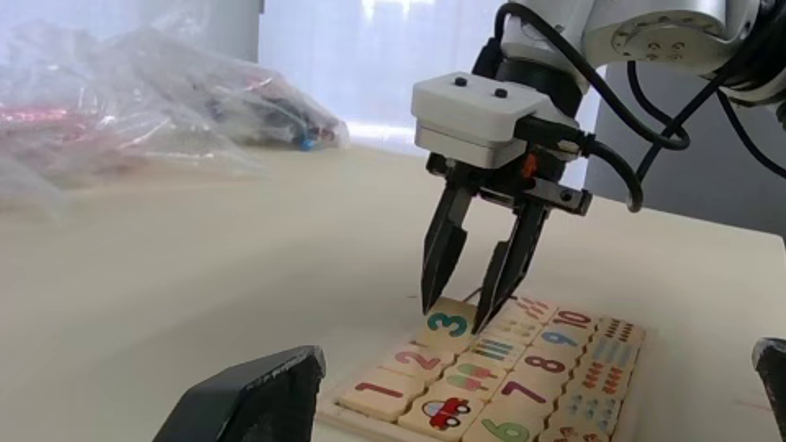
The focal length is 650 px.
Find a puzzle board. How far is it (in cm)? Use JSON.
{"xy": [526, 403], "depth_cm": 29.3}
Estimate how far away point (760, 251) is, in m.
0.71
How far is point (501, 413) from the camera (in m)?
0.28
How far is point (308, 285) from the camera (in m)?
0.39
